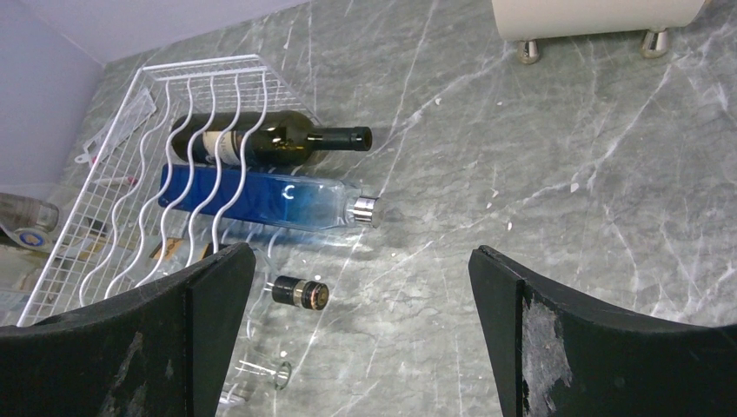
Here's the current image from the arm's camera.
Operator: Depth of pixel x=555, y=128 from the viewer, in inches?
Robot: approx. 16.2 inches
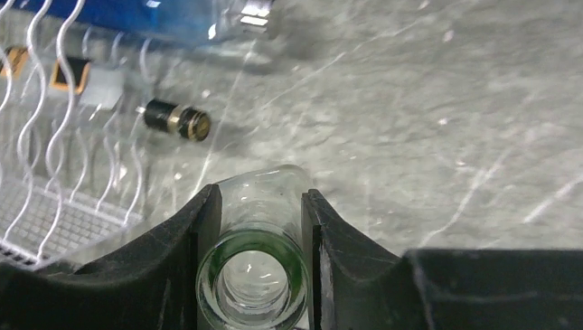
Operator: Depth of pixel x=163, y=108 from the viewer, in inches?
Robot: approx. 13.4 inches
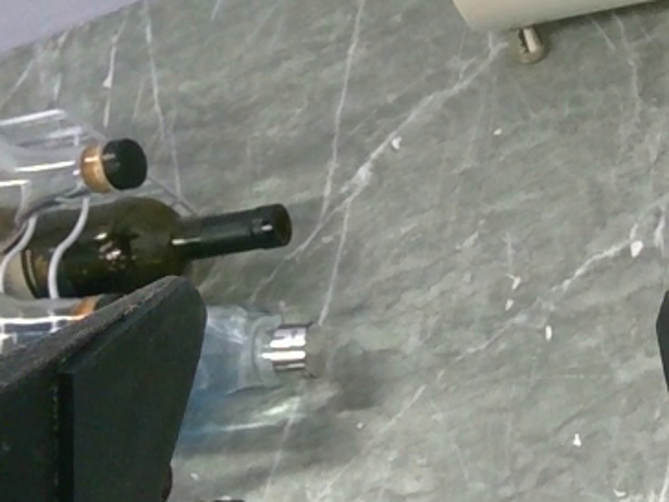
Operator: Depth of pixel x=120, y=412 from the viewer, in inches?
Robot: approx. 4.8 inches
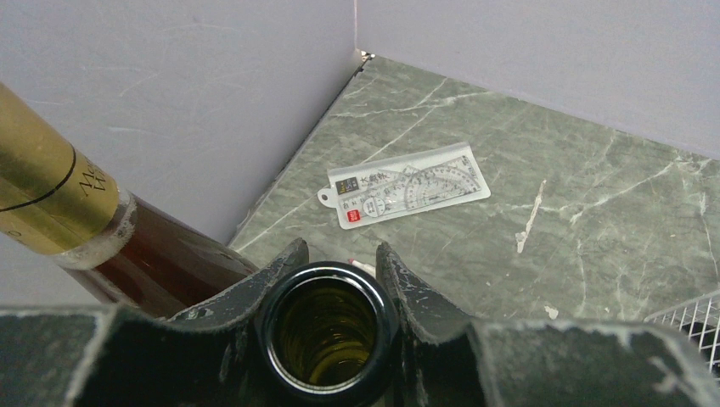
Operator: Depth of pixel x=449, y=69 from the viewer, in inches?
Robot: approx. 20.6 inches
